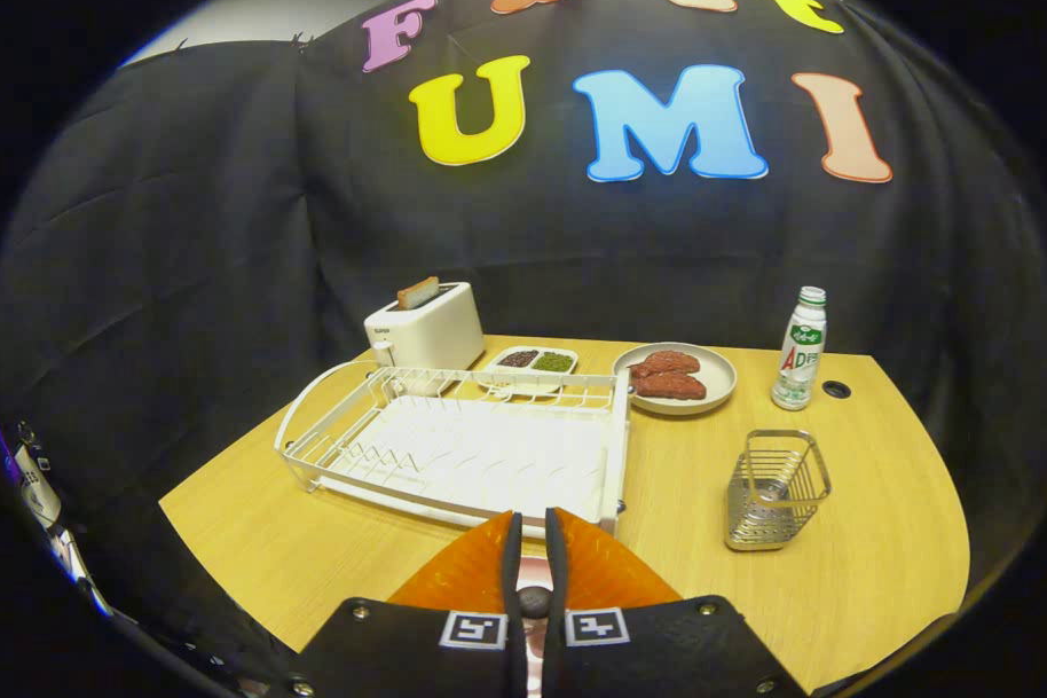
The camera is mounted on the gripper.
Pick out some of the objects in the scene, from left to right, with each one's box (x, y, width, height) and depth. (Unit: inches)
- white dish rack: [275, 367, 354, 172], 18.8 in
- white toaster: [363, 282, 122, 88], 24.4 in
- yellow letter U: [408, 55, 121, 111], 26.5 in
- blue letter M: [573, 64, 196, 118], 19.7 in
- round white plate: [613, 342, 124, 73], 22.1 in
- metal wire basket: [725, 430, 107, 120], 13.5 in
- white bottle: [771, 287, 56, 123], 16.2 in

